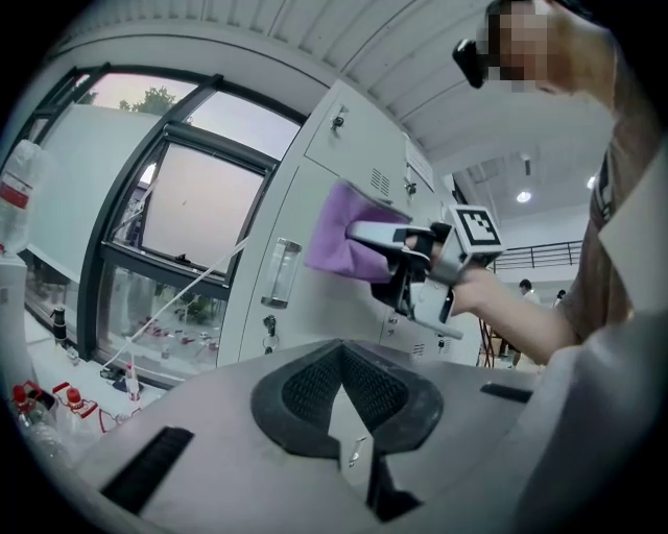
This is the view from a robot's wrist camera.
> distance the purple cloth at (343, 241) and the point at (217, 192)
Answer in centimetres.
111 cm
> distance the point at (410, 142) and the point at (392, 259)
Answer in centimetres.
67 cm
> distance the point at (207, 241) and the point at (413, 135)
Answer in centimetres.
215 cm
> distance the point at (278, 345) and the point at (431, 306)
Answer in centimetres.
22 cm
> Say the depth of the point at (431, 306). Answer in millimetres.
146 mm
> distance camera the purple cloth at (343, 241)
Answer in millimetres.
193 mm
